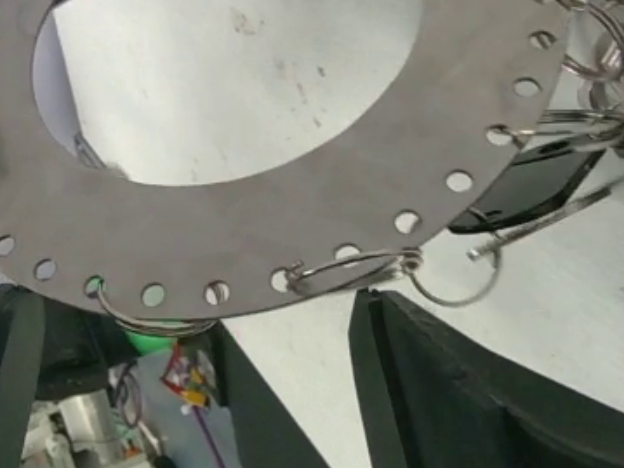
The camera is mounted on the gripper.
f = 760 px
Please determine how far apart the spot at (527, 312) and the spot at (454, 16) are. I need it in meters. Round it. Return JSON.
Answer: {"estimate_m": 0.10}
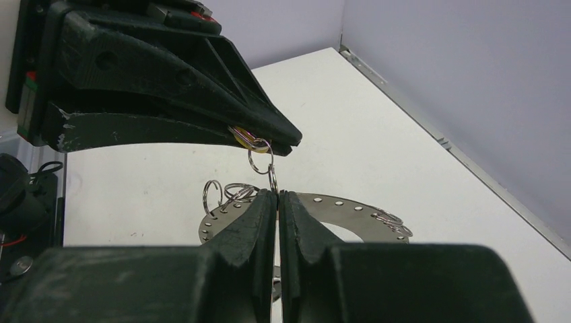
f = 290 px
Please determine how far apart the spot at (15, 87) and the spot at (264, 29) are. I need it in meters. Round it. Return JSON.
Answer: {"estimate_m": 0.70}
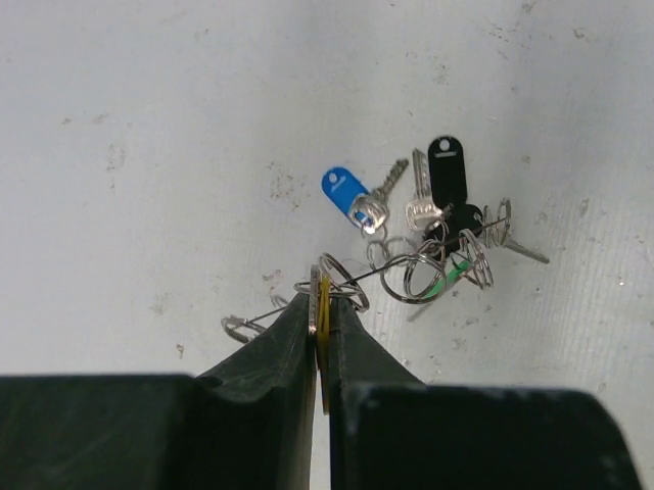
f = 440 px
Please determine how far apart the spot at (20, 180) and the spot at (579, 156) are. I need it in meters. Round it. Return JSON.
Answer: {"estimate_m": 0.43}
